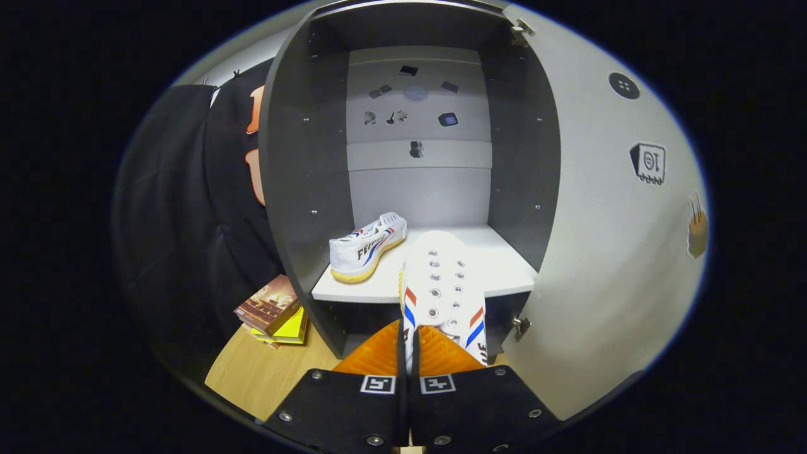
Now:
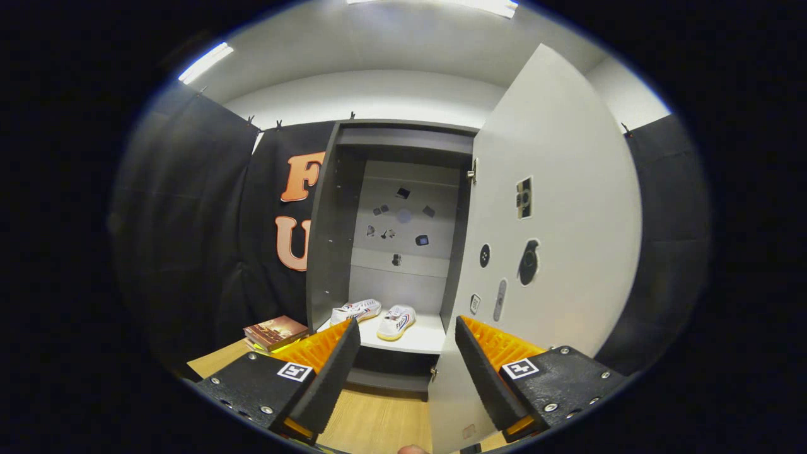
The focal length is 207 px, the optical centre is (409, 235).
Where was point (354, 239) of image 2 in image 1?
[346, 134]
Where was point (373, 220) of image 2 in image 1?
[371, 104]
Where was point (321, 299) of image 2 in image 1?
[308, 231]
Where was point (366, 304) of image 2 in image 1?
[386, 221]
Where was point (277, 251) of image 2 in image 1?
[254, 193]
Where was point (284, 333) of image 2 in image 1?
[282, 302]
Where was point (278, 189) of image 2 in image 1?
[242, 123]
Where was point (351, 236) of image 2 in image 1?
[342, 130]
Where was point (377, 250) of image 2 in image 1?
[385, 140]
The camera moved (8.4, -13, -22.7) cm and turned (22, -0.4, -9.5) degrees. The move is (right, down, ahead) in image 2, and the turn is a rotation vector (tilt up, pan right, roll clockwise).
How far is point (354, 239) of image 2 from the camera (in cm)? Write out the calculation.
In image 1: (346, 134)
Lens distortion: too large to triangulate
Depth by eye ≈ 70.7 cm
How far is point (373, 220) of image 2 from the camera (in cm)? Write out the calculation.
In image 1: (371, 104)
Lens distortion: too large to triangulate
Depth by eye ≈ 71.0 cm
